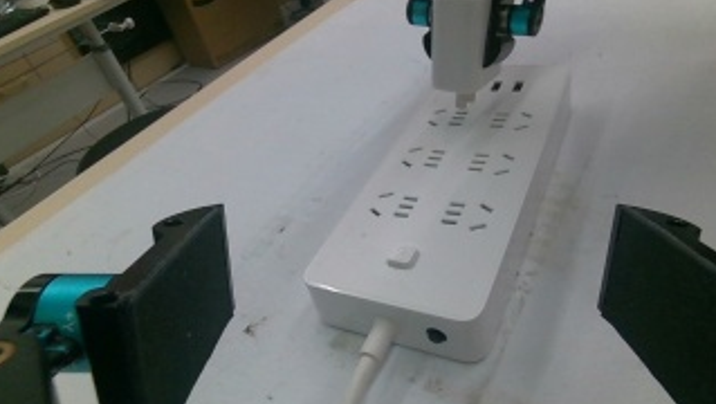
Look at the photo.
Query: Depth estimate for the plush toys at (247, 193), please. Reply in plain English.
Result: The camera can't see the plush toys from here.
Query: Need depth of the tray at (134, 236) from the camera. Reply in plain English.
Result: I can't tell, because I don't see any tray.
